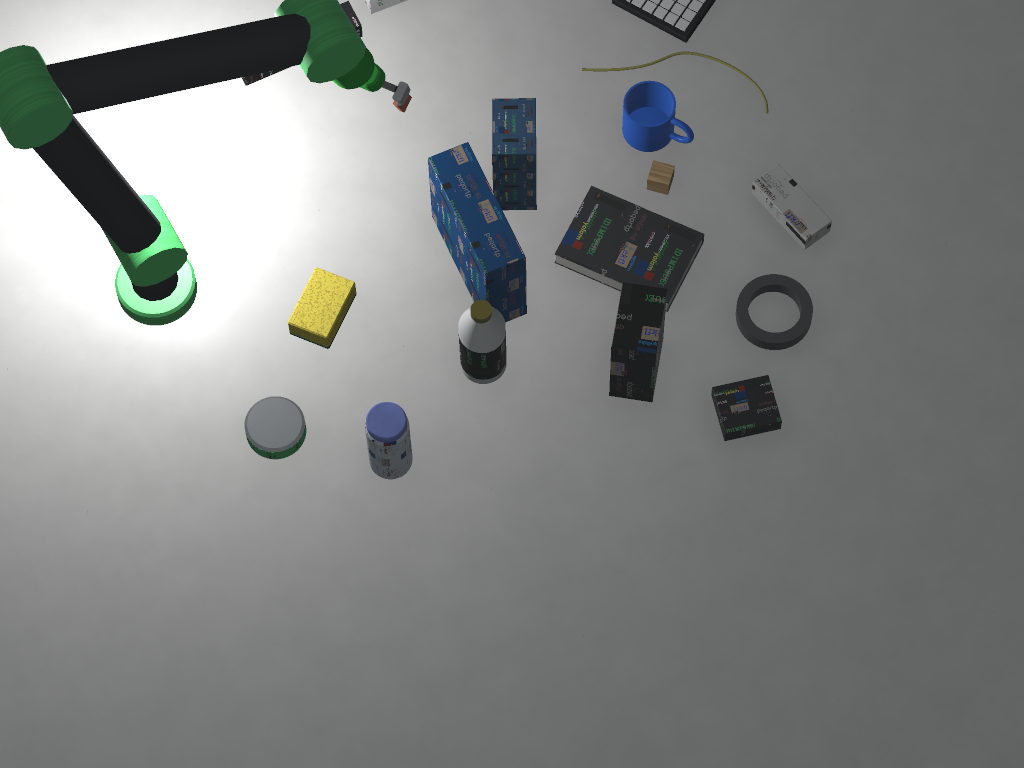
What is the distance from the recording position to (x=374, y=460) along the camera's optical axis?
4369mm

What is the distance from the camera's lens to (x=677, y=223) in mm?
4544

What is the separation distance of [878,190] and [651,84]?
36.5 centimetres

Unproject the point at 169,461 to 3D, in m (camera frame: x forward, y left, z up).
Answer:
(4.433, 0.481, -0.109)

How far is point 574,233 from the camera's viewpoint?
4539 mm

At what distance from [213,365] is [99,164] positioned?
1.577ft

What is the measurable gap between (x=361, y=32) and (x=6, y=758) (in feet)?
3.963

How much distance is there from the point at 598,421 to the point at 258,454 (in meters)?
0.481

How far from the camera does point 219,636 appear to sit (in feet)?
14.197

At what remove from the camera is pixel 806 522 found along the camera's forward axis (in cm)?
438.6

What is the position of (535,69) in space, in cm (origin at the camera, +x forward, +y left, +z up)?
(468.2, -3.5, 46.7)

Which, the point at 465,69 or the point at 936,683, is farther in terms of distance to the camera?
the point at 465,69

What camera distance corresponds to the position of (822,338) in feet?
14.763

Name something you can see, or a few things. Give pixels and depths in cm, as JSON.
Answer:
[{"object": "jar", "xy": [388, 440], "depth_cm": 429.1}, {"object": "can", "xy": [275, 427], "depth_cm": 441.4}]

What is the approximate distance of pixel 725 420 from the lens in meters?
4.419

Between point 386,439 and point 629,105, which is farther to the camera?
point 629,105

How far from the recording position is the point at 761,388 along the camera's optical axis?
4.439 meters
